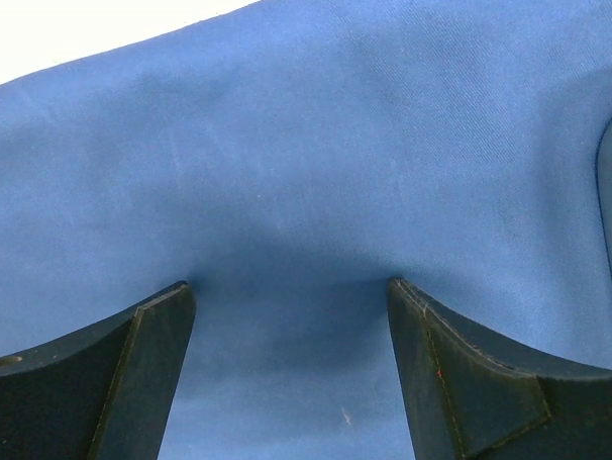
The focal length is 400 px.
The camera is separated from the surface at (297, 232) by 5.8 inches.
The distance from the camera to the surface at (277, 68) is 5.4 inches.
Seen from the camera, the surface at (35, 63) lies at a depth of 5.5 inches.
A string stretched from the surface at (297, 232) to the surface at (520, 18) would measure 4.1 inches.
The camera is separated from the surface at (361, 383) by 6.3 inches.
Checking the surface at (133, 374) against the surface at (165, 260), the one with less depth is the surface at (133, 374).
